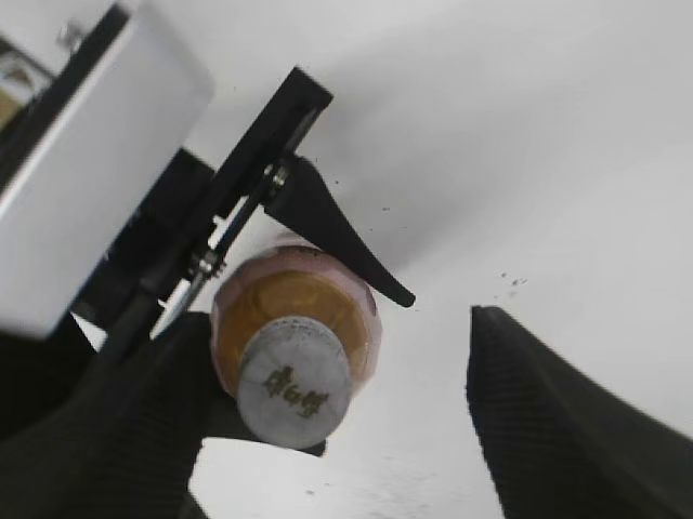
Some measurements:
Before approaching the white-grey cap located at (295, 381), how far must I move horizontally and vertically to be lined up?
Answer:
0.5 inches left, 0.6 inches down
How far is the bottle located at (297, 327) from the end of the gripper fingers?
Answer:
about 0.9 inches
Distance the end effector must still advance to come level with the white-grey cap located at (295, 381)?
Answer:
about 0.3 inches
